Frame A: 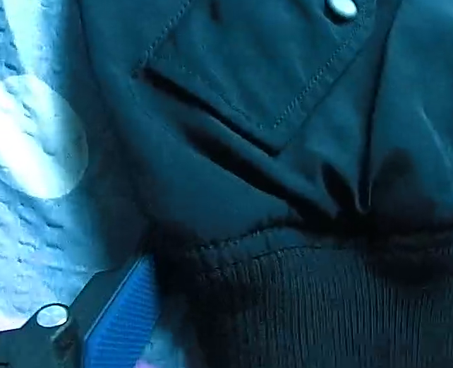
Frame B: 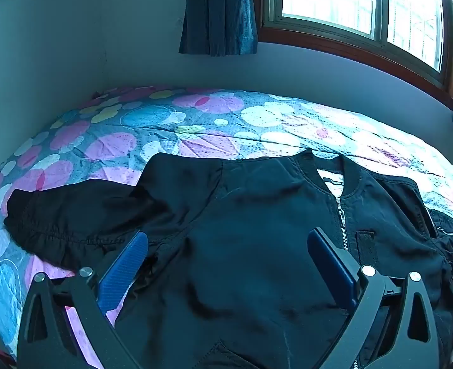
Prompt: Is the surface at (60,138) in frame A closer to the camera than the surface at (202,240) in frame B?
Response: yes

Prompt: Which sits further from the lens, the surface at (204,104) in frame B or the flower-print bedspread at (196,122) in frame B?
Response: the surface at (204,104) in frame B

